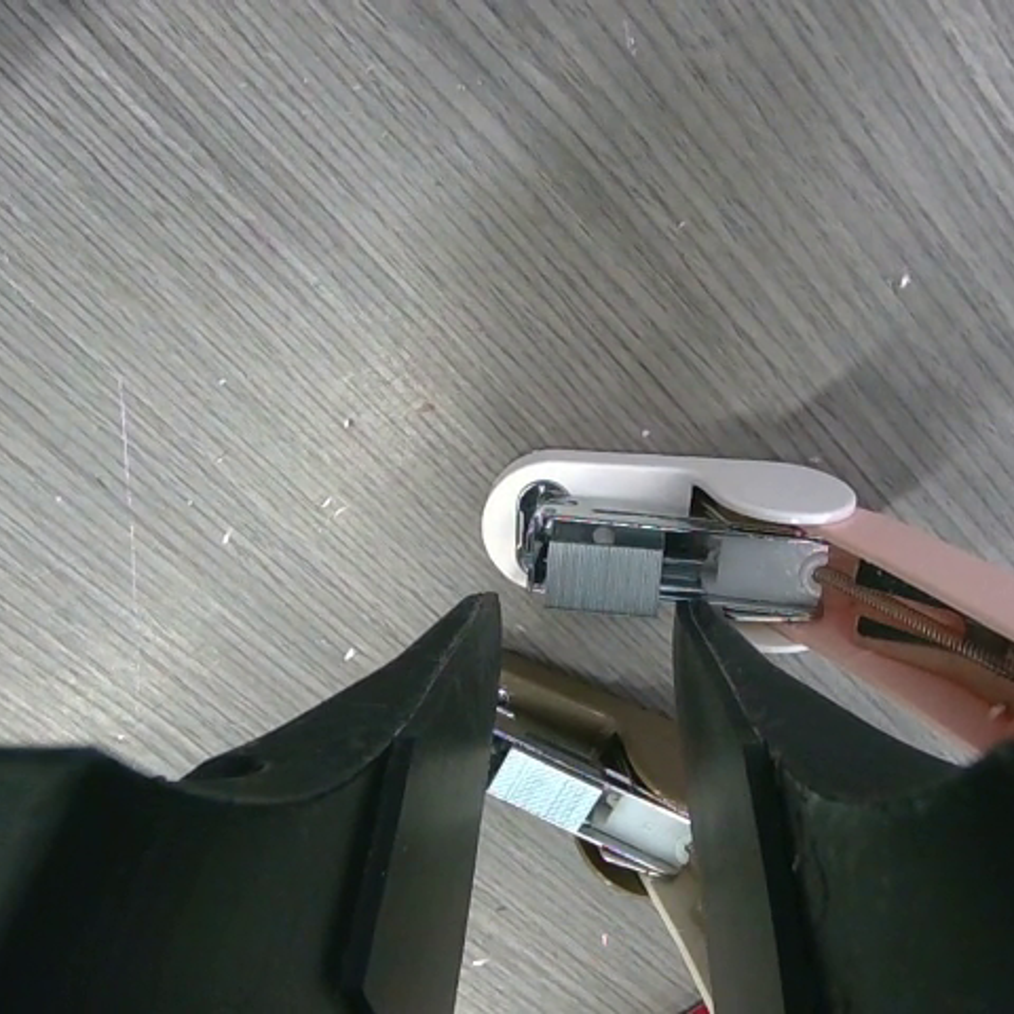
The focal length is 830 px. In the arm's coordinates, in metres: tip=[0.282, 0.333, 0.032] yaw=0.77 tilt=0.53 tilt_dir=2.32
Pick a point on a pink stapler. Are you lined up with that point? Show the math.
Pink stapler: at (605, 533)
Going straight down, the gripper lands at: (584, 611)
Gap right in the image ~ 0.003 m
Gap up in the image ~ 0.015 m
Image right, in the arm's axes = (cos(yaw), sin(yaw)) = (cos(0.77), sin(0.77)) = (0.718, 0.696)
Image up, in the arm's axes = (-sin(yaw), cos(yaw)) = (-0.696, 0.718)
Move = gap right * image right + gap up * image up = 0.003 * (0.718, 0.696) + 0.015 * (-0.696, 0.718) = (-0.008, 0.013) m
Target = tip + move = (0.282, 0.333) + (-0.008, 0.013) = (0.274, 0.346) m
Length of the move = sqrt((-0.008)**2 + 0.013**2) = 0.015 m
Lined up (within 0.02 m)? 0.015 < 0.02, so yes
